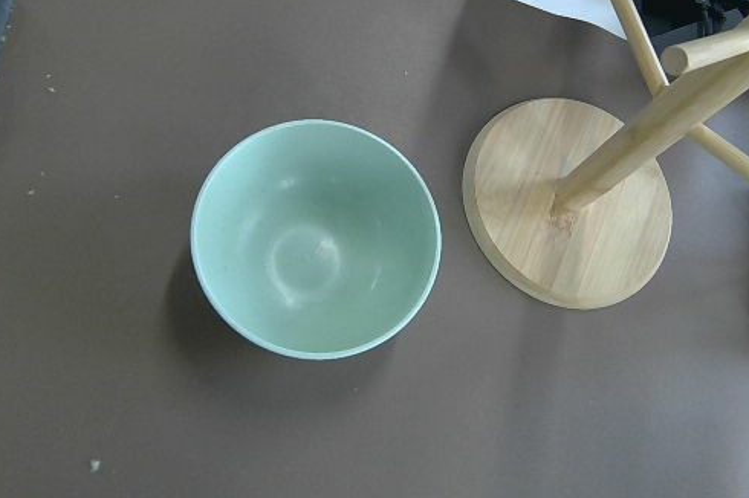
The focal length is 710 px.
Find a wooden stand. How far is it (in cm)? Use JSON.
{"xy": [566, 197], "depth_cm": 46.0}
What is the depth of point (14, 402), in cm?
36.7
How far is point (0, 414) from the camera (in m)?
0.364
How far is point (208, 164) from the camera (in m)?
0.440
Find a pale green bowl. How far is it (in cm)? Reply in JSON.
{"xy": [318, 236], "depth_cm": 42.5}
